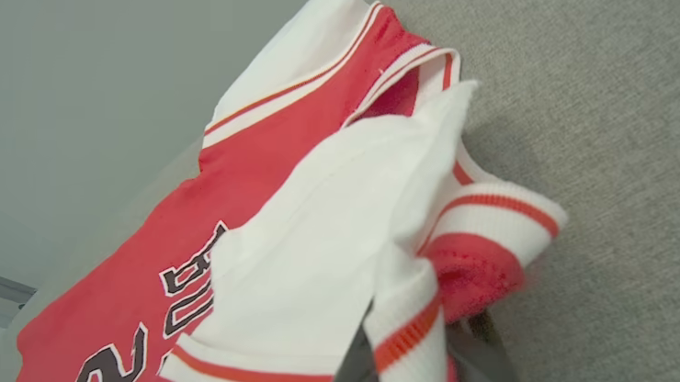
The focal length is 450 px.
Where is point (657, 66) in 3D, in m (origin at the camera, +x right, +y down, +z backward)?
(0.104, -0.042, -0.139)

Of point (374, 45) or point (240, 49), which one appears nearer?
point (374, 45)

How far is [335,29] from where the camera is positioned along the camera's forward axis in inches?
11.04

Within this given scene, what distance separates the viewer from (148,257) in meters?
0.326

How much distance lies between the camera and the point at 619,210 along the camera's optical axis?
12.4 cm

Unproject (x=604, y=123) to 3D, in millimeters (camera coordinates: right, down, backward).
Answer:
(87, -23, -142)

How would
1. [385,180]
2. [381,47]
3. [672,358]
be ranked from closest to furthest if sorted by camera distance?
[672,358] → [385,180] → [381,47]

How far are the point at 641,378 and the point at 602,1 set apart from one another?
0.143 metres

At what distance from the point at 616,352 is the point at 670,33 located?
10.9 cm

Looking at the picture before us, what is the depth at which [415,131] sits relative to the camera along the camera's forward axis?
151 millimetres

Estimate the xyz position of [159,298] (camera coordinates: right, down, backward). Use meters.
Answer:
(-0.106, 0.064, -0.278)

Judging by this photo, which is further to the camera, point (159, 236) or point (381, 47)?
point (159, 236)

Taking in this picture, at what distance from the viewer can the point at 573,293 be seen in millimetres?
121

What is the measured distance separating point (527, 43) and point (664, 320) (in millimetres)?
126

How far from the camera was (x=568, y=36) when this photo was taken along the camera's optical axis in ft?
0.567

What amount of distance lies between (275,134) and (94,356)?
187 mm

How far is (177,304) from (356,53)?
169mm

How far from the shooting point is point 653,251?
112mm

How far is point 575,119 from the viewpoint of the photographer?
15.0 cm

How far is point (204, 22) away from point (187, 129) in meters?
0.201

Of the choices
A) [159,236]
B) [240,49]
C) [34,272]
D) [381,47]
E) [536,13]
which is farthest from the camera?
[34,272]

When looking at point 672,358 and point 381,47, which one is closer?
point 672,358

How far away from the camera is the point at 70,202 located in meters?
0.961
